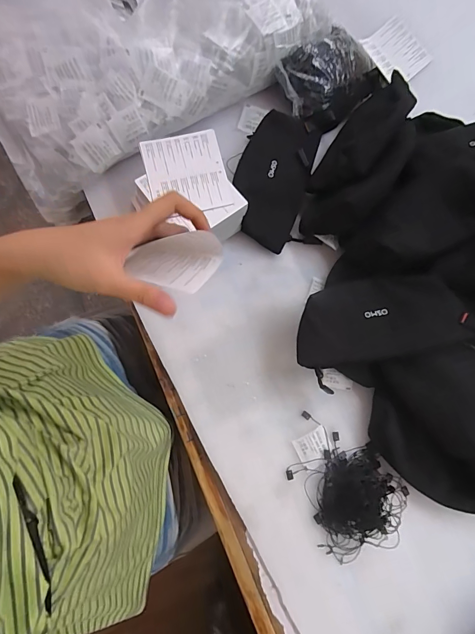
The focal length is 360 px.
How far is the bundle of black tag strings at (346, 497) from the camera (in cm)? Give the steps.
Opposite edges: (337, 431), (338, 562)
Real size ≈ 14.7 cm
Size in the image = √((338 - 337)² + (562 - 431)²) = 131 px
Distance = focal length · real size / size in the image = 360 · 14.7 / 131 = 40.4 cm
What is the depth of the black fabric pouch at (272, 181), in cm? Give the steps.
Opposite edges: (293, 116), (251, 238)
Real size ≈ 17.2 cm
Size in the image = √((293 - 251)² + (238 - 116)²) = 129 px
Distance = focal length · real size / size in the image = 360 · 17.2 / 129 = 48.0 cm
